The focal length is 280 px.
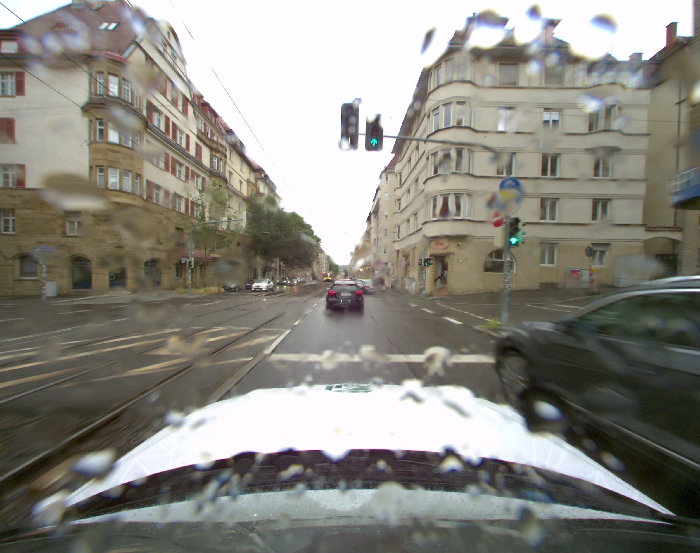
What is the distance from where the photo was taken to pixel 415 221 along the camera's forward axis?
27.8 metres

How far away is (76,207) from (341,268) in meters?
21.1

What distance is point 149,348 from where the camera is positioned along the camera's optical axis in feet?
18.8

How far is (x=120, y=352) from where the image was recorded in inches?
208

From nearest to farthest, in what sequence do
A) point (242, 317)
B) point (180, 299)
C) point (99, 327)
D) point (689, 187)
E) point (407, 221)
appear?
point (689, 187) → point (99, 327) → point (242, 317) → point (180, 299) → point (407, 221)

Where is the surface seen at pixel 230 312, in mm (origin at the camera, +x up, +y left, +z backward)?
(-1487, 5081, -11948)

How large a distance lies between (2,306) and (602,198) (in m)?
38.4

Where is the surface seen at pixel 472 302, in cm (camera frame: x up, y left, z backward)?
(-144, -674, -1578)

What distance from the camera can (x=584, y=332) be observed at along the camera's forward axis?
2.52m

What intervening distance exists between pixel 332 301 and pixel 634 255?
2292 cm

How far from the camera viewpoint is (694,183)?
204 inches

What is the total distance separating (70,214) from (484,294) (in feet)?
98.8

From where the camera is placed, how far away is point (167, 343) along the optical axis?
239 inches

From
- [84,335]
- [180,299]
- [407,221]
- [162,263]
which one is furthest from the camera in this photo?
[407,221]

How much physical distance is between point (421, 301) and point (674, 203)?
12496mm

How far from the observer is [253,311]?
1230cm

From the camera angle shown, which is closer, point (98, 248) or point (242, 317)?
point (242, 317)

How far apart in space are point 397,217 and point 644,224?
21.1m

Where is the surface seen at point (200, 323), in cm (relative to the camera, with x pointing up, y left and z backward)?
(-146, 473, -890)

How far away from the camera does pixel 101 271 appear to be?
20.3 m

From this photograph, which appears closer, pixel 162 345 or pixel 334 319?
pixel 162 345

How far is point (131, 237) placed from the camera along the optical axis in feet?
70.3
